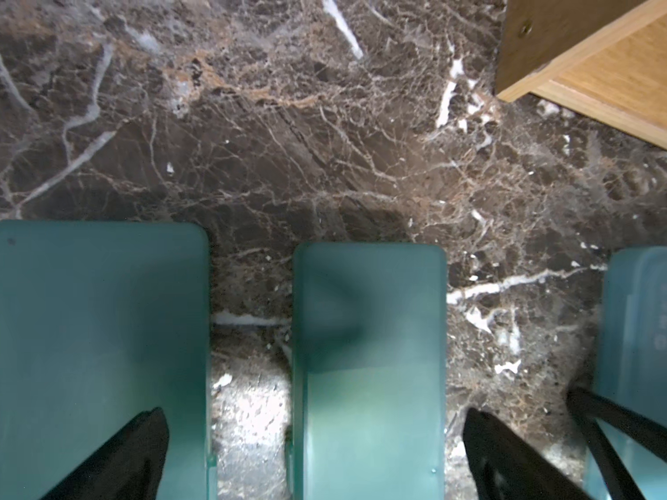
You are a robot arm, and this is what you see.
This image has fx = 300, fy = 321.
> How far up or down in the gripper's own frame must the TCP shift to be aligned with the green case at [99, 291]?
Shift 0.032 meters up.
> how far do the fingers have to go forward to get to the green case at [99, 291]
0.025 meters ahead.
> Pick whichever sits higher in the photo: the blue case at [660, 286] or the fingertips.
In the photo, the blue case at [660, 286] appears higher than the fingertips.
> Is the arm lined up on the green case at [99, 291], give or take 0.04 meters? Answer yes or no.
no
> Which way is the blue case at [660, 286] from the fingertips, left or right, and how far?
Best guess: 0.192 meters to the right.
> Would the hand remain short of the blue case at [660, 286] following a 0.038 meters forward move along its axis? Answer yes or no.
yes
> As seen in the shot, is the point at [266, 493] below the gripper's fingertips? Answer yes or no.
Yes.
